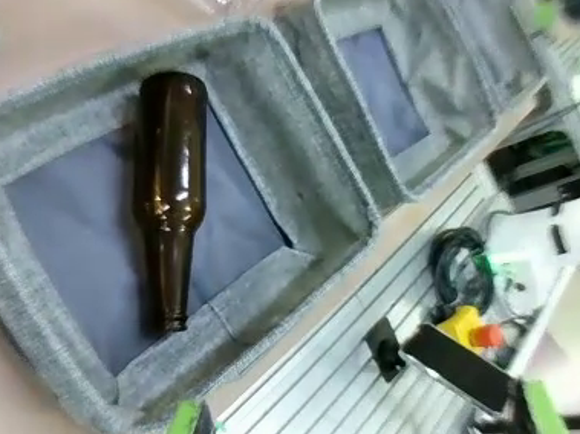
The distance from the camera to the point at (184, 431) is 117 mm.
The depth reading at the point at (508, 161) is 2479 mm.
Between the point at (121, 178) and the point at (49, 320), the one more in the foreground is the point at (49, 320).
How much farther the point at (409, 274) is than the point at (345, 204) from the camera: 385 mm.
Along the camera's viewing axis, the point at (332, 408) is 688 mm out.
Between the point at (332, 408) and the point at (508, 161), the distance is 2105 mm.
